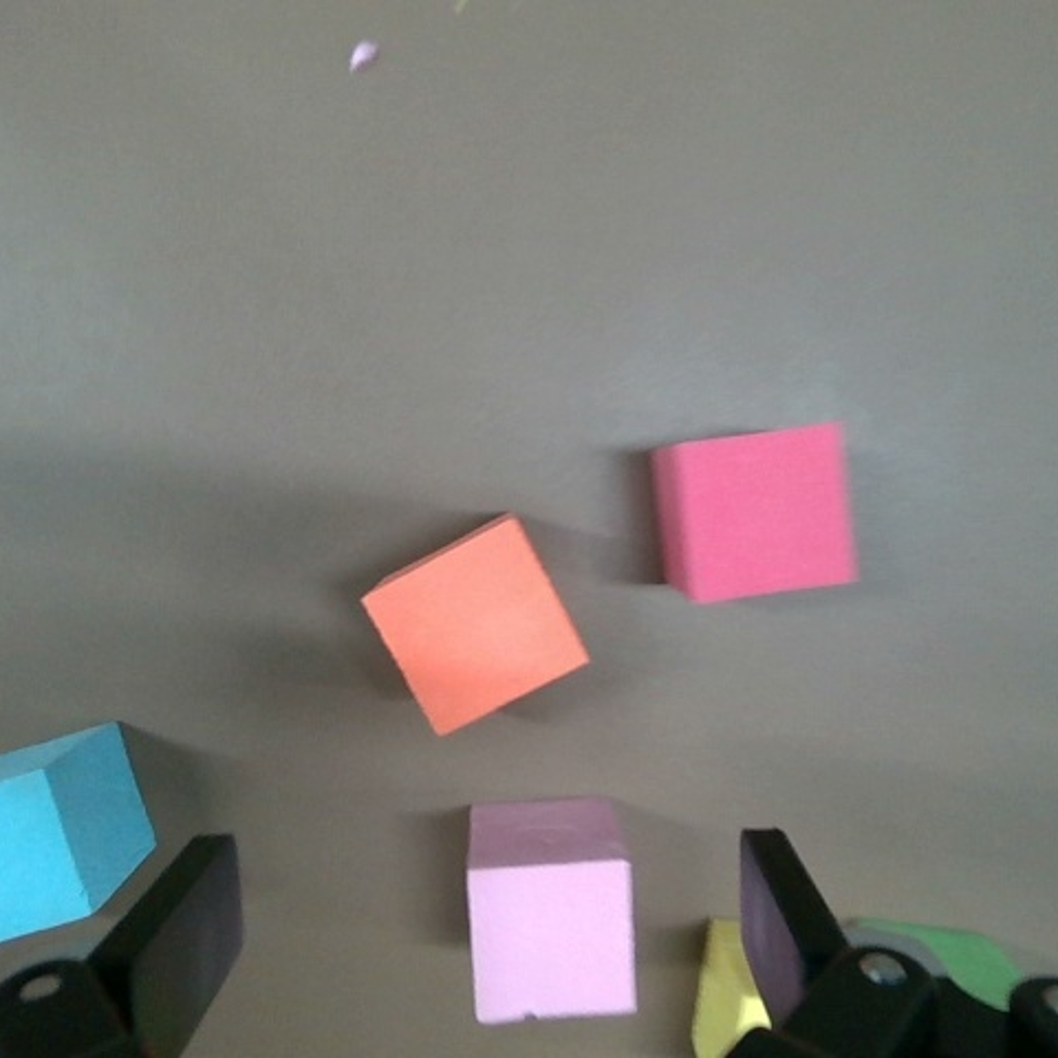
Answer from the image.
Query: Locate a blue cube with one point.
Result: <18, 836>
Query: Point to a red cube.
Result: <754, 510>
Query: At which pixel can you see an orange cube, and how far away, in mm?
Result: <477, 622>, 301 mm
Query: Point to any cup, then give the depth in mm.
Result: The camera can't see the cup from here.
